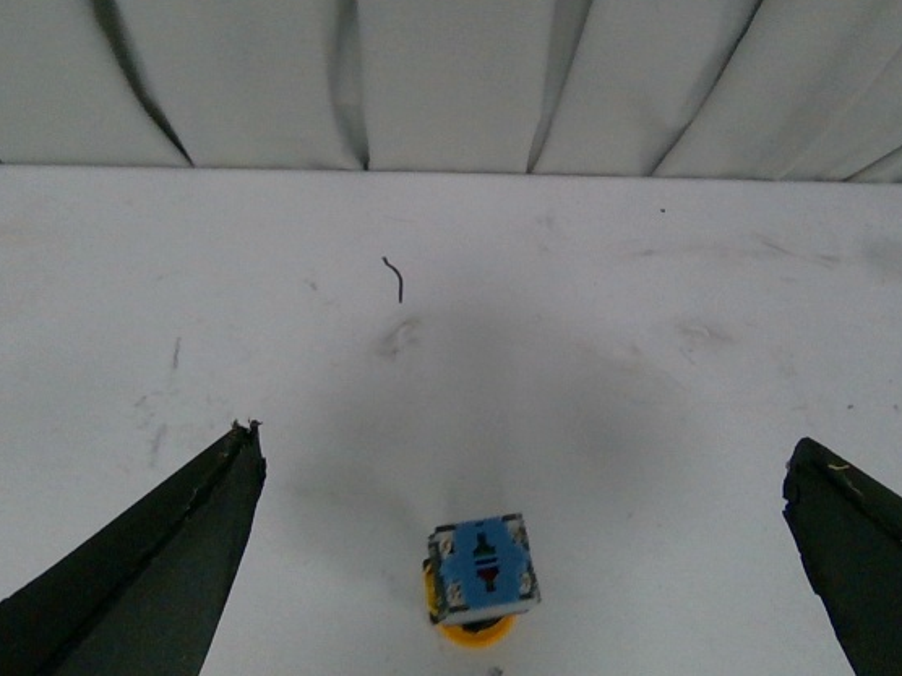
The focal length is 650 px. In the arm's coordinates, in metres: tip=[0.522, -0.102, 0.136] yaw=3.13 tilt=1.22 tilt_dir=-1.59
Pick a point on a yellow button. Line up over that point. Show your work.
Yellow button: at (484, 576)
Going straight down, the gripper lands: below the image
Gap right in the image ≈ 0.009 m
Gap up in the image ≈ 0.020 m
Image right, in the arm's axes = (cos(yaw), sin(yaw)) = (cos(3.13), sin(3.13)) = (-1.000, 0.012)
Image up, in the arm's axes = (-sin(yaw), cos(yaw)) = (-0.012, -1.000)
Move = gap right * image right + gap up * image up = 0.009 * (-1.000, 0.012) + 0.020 * (-0.012, -1.000) = (-0.009, -0.020) m
New position = tip + move = (0.522, -0.102) + (-0.009, -0.020) = (0.513, -0.122) m
Distance to move = sqrt((-0.009)^2 + (-0.020)^2) = 0.022 m
Lined up before moving (within 0.02 m)? 0.022 >= 0.02, so no
